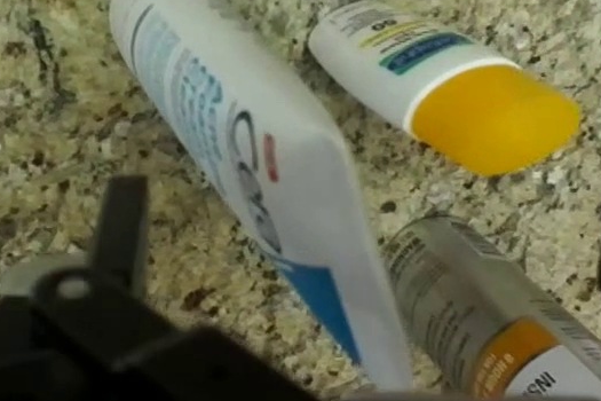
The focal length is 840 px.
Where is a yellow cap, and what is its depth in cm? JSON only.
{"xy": [491, 116], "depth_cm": 22.9}
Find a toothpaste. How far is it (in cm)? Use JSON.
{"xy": [253, 125], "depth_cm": 14.6}
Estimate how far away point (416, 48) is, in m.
0.27
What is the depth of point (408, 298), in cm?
35.2
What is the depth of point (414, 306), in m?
0.34
